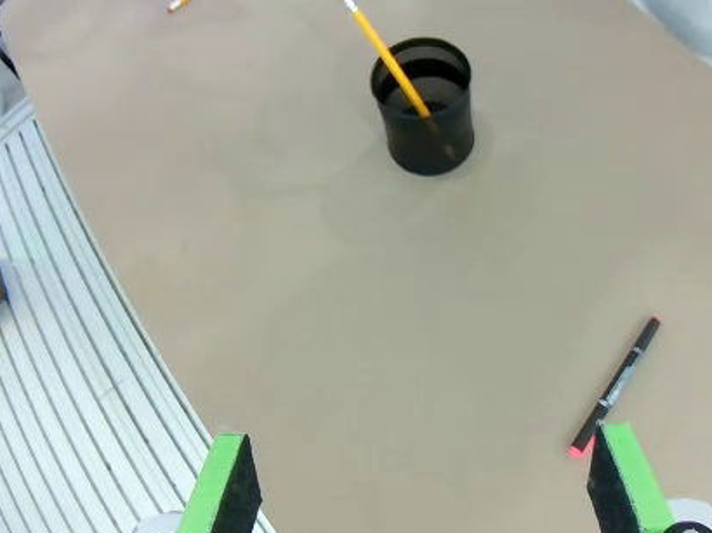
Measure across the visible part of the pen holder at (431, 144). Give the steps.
Real size ≈ 12.1 cm
Edges: (418, 38), (425, 173)
Size in the image = √((425 - 418)² + (173 - 38)²) = 135 px
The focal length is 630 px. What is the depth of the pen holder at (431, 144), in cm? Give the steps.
Depth = focal length · real size / size in the image = 630 · 12.1 / 135 = 56.5 cm
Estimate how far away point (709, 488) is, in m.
0.452
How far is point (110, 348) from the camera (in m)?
0.696
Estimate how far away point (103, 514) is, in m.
0.626
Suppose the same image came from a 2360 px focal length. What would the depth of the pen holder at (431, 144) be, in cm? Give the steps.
Depth = focal length · real size / size in the image = 2360 · 12.1 / 135 = 211.5 cm
